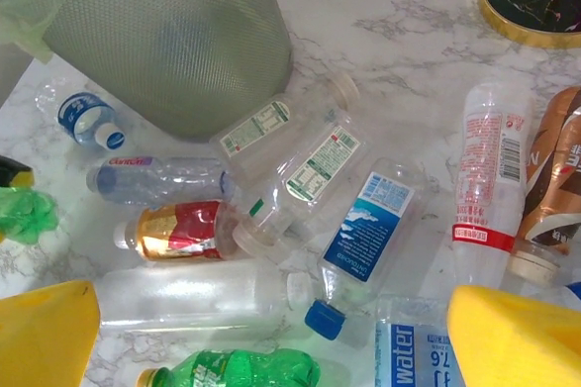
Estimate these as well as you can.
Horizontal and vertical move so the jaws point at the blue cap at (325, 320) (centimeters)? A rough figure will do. Right 4 cm, down 19 cm
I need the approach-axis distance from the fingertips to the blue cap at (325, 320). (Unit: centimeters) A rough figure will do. 17 cm
